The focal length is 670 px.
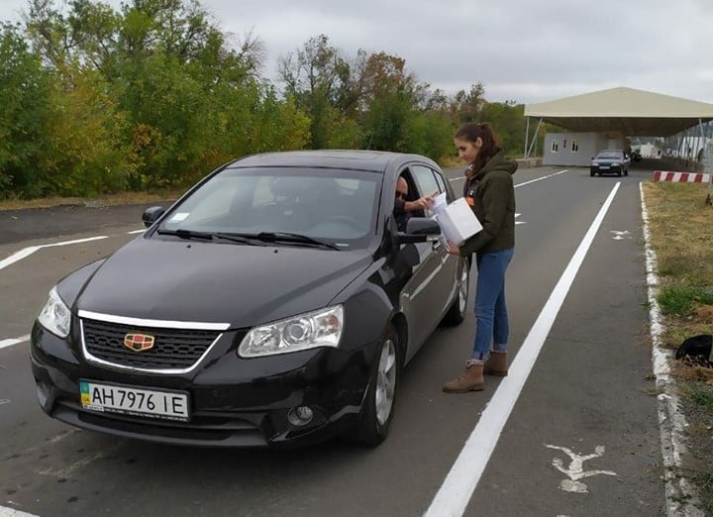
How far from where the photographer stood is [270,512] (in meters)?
3.08

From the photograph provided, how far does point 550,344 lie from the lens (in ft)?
19.5

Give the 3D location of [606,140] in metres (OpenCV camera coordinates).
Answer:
(23.19, -10.98, 62.25)

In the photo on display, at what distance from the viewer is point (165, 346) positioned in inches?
123

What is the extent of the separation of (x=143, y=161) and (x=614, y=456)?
53.6 ft

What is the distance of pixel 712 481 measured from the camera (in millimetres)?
3424

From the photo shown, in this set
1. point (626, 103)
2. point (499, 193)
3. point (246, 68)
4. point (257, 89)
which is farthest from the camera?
point (626, 103)

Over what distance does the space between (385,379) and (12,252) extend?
7.64 metres

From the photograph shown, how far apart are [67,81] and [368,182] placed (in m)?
14.1

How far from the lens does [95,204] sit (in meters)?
15.4

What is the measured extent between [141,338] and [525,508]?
1989 mm

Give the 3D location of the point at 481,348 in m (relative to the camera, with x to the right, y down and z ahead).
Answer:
(0.87, 0.62, 4.67)

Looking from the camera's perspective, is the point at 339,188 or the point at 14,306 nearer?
the point at 339,188

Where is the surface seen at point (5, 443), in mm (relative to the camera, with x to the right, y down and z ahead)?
(-1956, 1029, 3740)

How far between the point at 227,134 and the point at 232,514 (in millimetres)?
18462

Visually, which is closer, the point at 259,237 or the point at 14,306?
the point at 259,237

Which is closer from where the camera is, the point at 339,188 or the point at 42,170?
the point at 339,188

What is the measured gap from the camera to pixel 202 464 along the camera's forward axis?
3.53m

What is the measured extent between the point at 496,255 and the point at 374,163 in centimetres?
109

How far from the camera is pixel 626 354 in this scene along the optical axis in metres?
5.65

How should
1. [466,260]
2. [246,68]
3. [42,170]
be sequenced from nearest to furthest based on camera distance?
[466,260], [42,170], [246,68]

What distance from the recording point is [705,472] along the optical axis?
353 cm

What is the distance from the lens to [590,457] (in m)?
3.75
